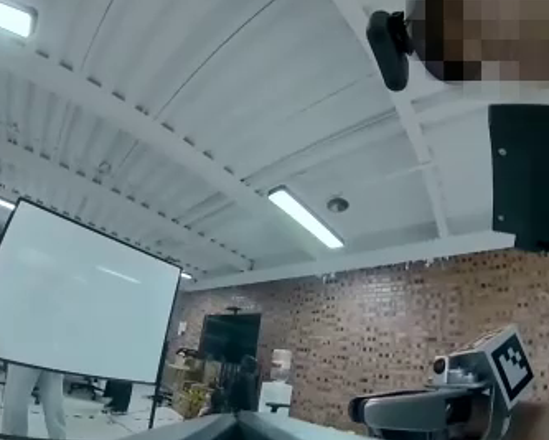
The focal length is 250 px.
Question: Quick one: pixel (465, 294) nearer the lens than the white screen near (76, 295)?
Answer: Nope.

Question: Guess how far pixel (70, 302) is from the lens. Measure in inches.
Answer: Around 58.8 in.

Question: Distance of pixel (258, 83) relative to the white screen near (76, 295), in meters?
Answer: Around 2.602 m.

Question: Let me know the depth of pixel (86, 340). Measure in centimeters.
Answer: Around 148.3 cm.

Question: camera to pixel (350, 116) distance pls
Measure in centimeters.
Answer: Around 275.9 cm.

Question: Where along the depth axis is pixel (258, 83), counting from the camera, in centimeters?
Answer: Around 251.3 cm.

